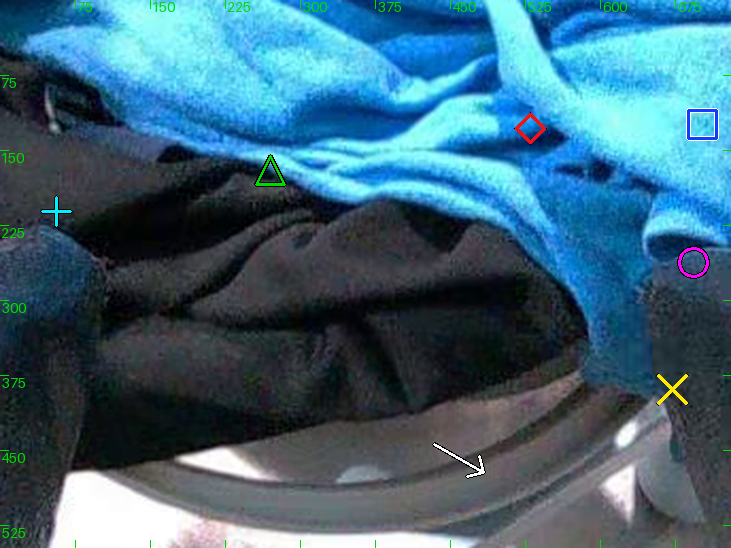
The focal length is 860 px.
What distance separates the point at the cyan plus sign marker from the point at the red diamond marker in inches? roughly 3.9 in
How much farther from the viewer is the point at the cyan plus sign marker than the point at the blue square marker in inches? roughly 1.1 in
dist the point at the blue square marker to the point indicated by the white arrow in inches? roughly 5.7 in
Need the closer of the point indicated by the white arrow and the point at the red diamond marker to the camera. the point at the red diamond marker
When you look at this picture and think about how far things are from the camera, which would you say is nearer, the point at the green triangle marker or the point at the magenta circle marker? the point at the magenta circle marker
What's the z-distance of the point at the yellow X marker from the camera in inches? roughly 4.0 in
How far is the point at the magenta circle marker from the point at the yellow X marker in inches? roughly 0.6 in
